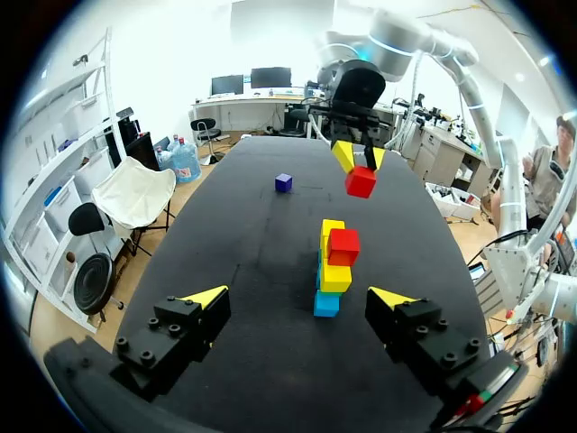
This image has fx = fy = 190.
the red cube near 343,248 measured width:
34 mm
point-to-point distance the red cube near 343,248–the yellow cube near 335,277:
34 mm
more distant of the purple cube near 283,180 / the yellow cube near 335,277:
the purple cube
